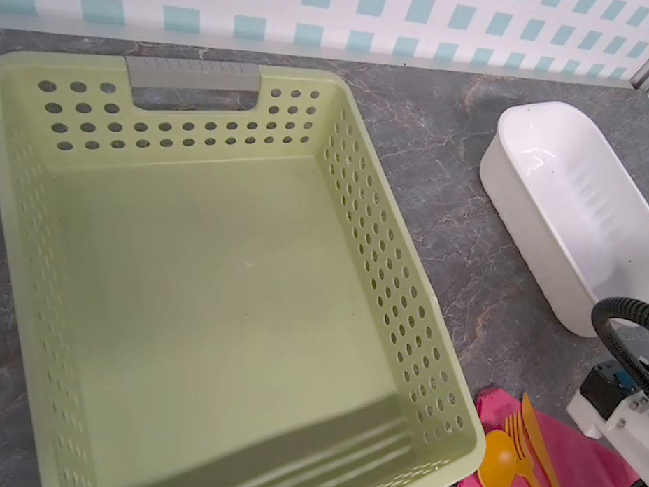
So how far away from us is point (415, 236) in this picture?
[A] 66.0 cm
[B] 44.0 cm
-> B
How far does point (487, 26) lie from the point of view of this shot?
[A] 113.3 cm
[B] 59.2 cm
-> B
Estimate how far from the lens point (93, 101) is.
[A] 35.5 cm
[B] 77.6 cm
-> A
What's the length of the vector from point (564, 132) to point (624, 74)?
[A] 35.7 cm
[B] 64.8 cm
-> A
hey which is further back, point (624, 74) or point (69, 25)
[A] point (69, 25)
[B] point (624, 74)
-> B
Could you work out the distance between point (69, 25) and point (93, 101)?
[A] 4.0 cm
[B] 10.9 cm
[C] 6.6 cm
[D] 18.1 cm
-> D
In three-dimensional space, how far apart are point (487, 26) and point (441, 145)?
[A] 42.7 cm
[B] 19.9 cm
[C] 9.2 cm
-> B
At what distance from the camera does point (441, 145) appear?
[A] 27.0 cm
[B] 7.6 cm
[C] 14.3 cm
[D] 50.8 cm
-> D
